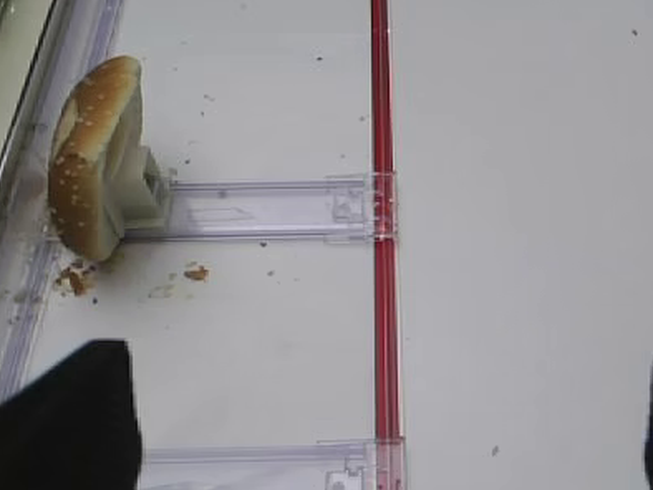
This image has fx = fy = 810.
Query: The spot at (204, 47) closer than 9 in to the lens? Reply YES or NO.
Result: NO
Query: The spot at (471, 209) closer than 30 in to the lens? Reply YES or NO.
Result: YES
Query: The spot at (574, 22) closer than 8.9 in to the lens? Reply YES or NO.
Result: NO
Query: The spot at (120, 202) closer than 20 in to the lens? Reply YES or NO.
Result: YES
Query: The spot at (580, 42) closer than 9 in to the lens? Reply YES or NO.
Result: NO
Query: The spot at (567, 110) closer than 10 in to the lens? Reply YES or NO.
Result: NO
